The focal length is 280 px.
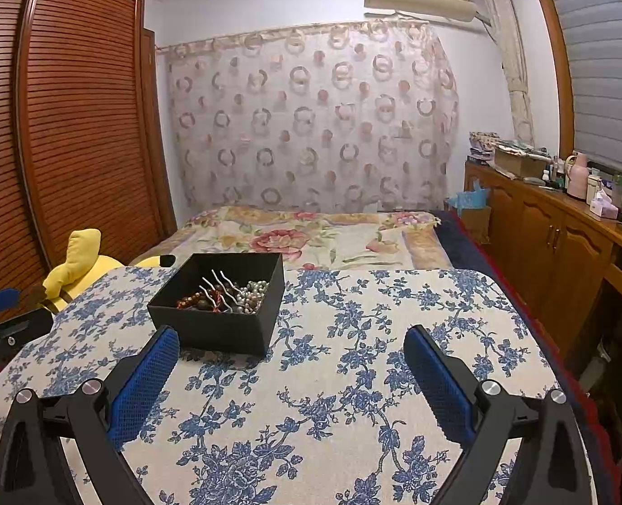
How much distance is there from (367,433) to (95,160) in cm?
122.8

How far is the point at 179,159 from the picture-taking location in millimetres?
2121

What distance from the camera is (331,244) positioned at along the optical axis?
1.186 metres

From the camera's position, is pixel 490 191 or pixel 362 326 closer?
pixel 362 326

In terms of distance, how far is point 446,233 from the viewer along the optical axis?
118.8 centimetres

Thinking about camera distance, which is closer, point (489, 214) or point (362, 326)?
point (362, 326)

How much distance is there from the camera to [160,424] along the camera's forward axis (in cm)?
18.5

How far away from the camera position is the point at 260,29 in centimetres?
162.3

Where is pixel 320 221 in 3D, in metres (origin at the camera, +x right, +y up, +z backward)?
(0.051, 0.157, -1.424)

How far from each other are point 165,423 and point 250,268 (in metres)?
0.225

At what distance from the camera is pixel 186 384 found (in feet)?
0.759

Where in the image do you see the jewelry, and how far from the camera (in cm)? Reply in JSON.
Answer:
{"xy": [225, 297], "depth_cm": 32.0}

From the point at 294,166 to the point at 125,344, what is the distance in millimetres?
1984

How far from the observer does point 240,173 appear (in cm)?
214.4

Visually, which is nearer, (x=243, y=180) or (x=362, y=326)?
(x=362, y=326)

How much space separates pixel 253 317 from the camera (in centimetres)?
24.4

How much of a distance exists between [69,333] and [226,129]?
2.069 meters

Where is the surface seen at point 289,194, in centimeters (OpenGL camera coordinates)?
(-16.7, 46.2, -219.5)
